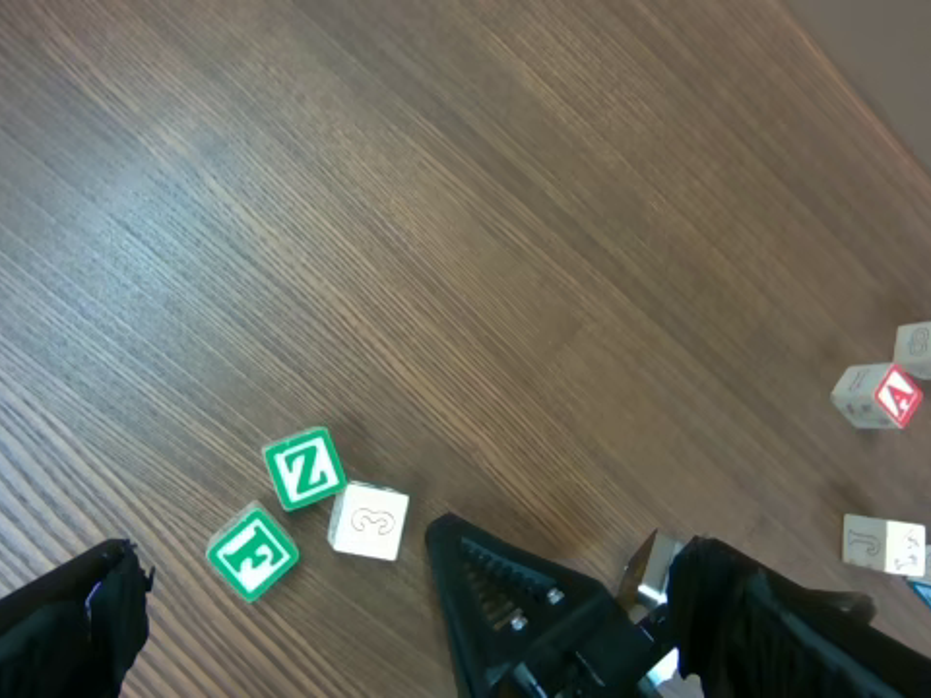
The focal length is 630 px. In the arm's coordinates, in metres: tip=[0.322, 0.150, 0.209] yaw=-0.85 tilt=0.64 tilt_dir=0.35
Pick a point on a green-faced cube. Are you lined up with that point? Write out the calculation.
Green-faced cube: at (303, 458)
Spot straight below the gripper: (304, 481)
Offset right in the image ≈ -0.001 m
Offset up in the image ≈ 0.010 m
Image right, in the arm's axes = (cos(yaw), sin(yaw)) = (cos(-0.85), sin(-0.85)) = (0.660, -0.751)
Image up, in the arm's axes = (-sin(yaw), cos(yaw)) = (0.751, 0.660)
Move = offset right × image right + offset up × image up = -0.001 × (0.660, -0.751) + 0.010 × (0.751, 0.660) = (0.007, 0.007) m
New position = tip + move = (0.322, 0.150) + (0.007, 0.007) = (0.329, 0.157) m
Length of the move = √(0.007² + 0.007²) = 0.010 m
Lined up (within 0.02 m)? 0.010 < 0.02, so yes
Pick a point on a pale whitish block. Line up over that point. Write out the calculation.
Pale whitish block: at (885, 543)
Spot straight below the gripper: (304, 481)
Offset right in the image ≈ 0.337 m
Offset up in the image ≈ -0.041 m
Image right, in the arm's axes = (cos(yaw), sin(yaw)) = (cos(-0.85), sin(-0.85)) = (0.660, -0.751)
Image up, in the arm's axes = (-sin(yaw), cos(yaw)) = (0.751, 0.660)
Move = offset right × image right + offset up × image up = 0.337 × (0.660, -0.751) + (-0.041) × (0.751, 0.660) = (0.192, -0.280) m
New position = tip + move = (0.322, 0.150) + (0.192, -0.280) = (0.514, -0.130) m
Length of the move = √(0.192² + (-0.280)²) = 0.340 m
Already lined up (within 0.02 m)? 0.340 ≥ 0.02, so no
